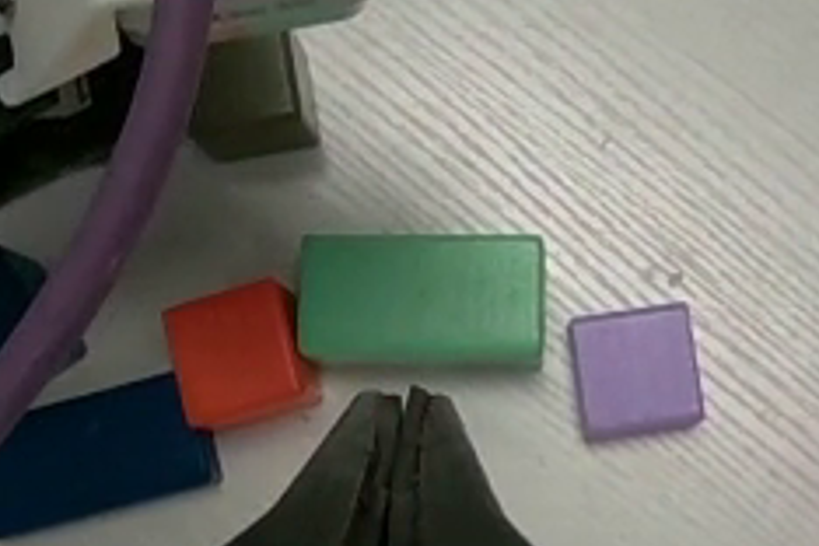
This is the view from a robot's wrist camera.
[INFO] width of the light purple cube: 2.9 cm
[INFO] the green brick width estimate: 3.1 cm
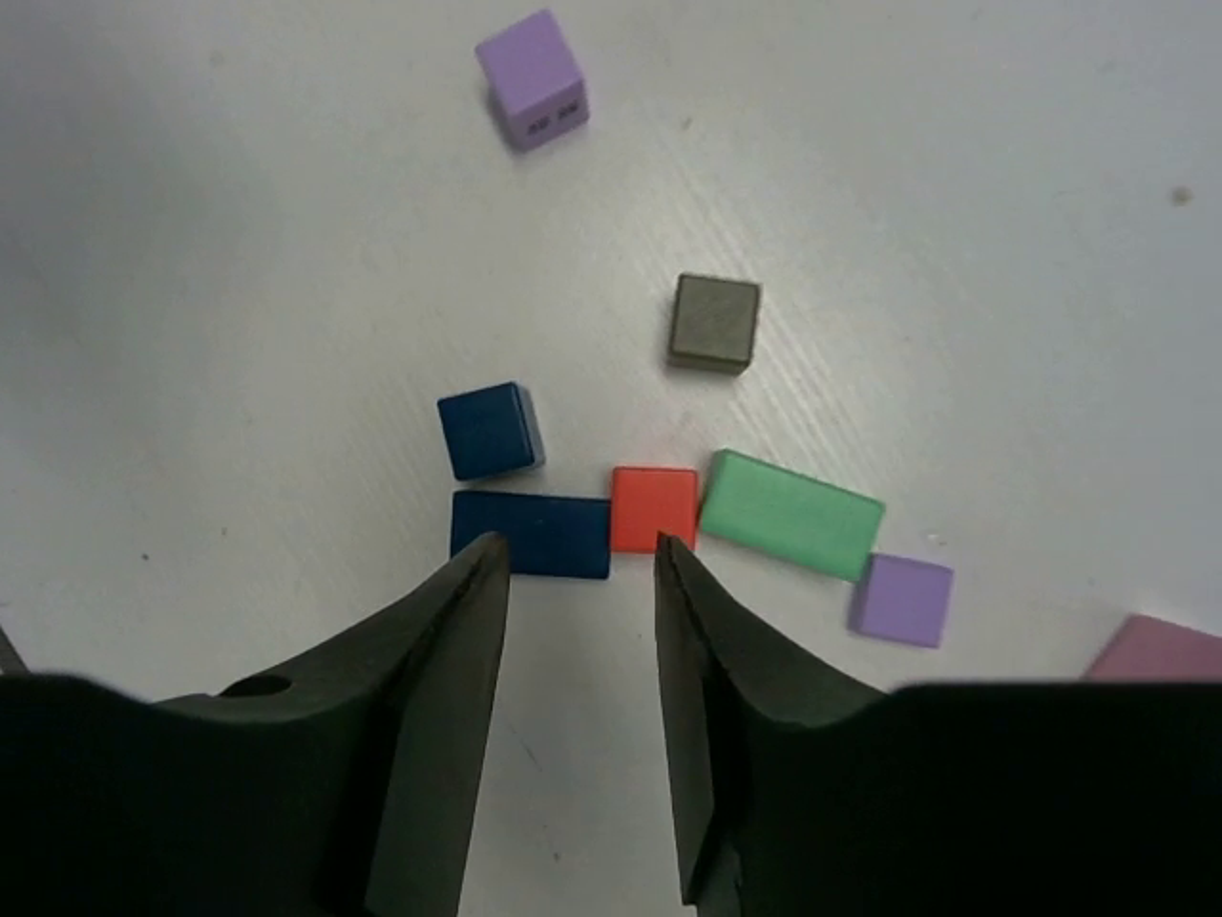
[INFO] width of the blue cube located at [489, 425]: 3.1 cm
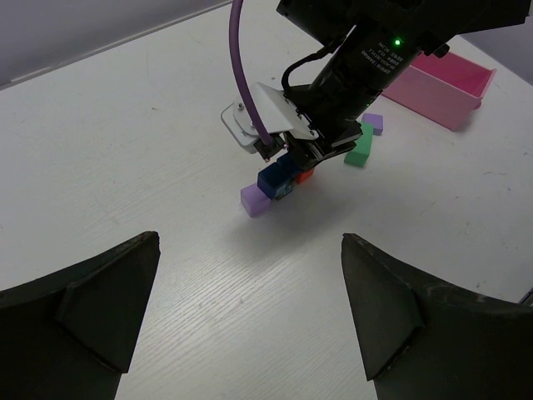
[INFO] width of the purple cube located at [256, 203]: 3.2 cm
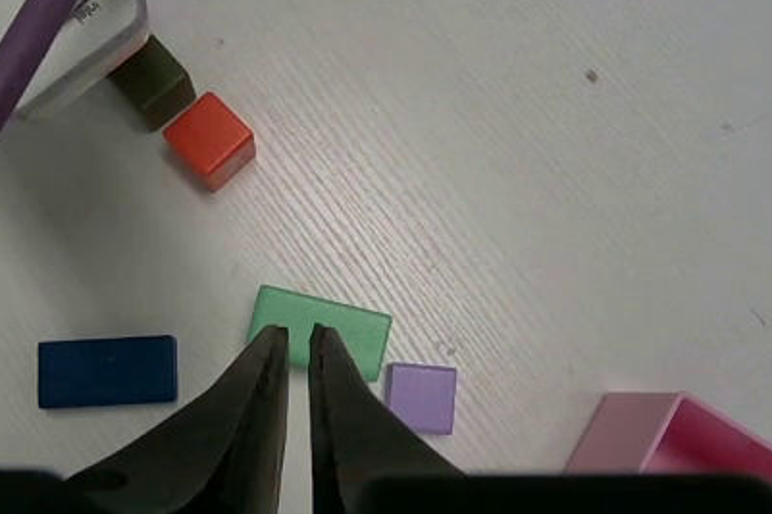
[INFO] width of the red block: 3.4 cm
